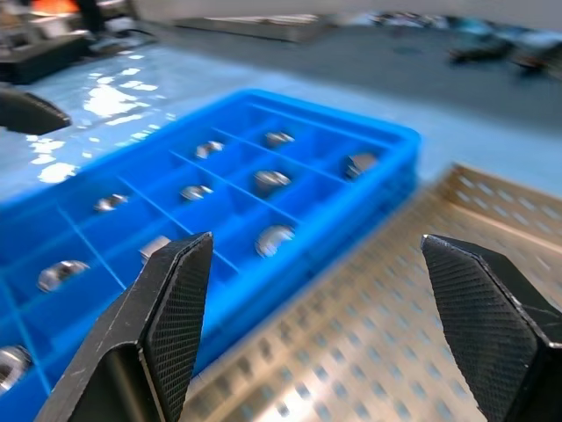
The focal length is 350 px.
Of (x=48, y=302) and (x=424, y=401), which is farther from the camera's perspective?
(x=48, y=302)

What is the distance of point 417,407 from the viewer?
17.9 cm

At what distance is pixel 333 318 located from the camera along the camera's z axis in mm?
221

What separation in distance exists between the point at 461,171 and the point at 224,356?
0.218 m

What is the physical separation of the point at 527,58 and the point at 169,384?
0.604m

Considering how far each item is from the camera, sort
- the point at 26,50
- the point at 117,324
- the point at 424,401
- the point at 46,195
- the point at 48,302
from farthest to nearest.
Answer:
the point at 26,50, the point at 46,195, the point at 48,302, the point at 424,401, the point at 117,324

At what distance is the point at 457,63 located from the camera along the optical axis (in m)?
0.534

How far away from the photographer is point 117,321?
6.3 centimetres

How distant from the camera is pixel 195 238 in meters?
0.094

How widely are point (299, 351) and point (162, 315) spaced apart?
0.160 meters

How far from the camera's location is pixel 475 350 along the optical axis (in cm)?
7.6

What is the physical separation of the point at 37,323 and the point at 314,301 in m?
0.178

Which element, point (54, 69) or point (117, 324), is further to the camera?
point (54, 69)

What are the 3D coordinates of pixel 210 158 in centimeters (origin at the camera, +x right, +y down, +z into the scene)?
(-6.3, -5.1, 32.7)

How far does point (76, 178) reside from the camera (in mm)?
302

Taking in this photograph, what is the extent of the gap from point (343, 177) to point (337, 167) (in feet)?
0.033

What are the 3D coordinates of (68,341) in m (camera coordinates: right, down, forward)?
(-0.138, 0.085, 0.226)

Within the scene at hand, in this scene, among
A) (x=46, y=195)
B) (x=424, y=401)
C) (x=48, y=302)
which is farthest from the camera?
(x=46, y=195)

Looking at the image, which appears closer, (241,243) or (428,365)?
(428,365)

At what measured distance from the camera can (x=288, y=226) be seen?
25.4 cm

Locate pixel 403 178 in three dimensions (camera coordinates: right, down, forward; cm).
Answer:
(9.5, -2.6, 26.1)

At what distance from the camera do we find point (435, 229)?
0.872 ft

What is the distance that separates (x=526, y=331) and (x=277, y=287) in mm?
143
